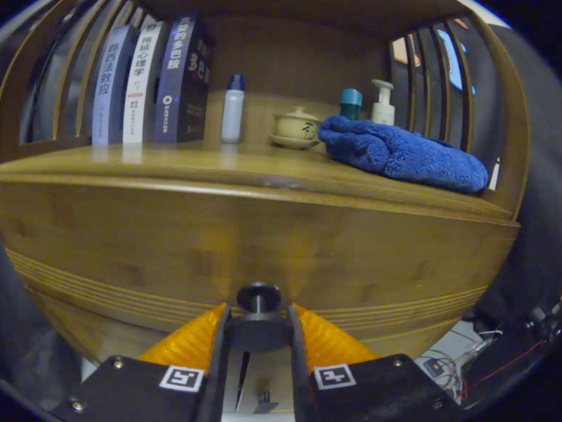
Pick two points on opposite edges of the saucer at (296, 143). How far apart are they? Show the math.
Real span ~ 6.7 cm
Edge pixels: (271, 140), (313, 145)
Apparent span = sqrt((313 - 271)**2 + (145 - 140)**2) = 42 px
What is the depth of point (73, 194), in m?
0.11
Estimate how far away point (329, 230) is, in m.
0.12
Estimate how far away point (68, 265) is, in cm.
12.9
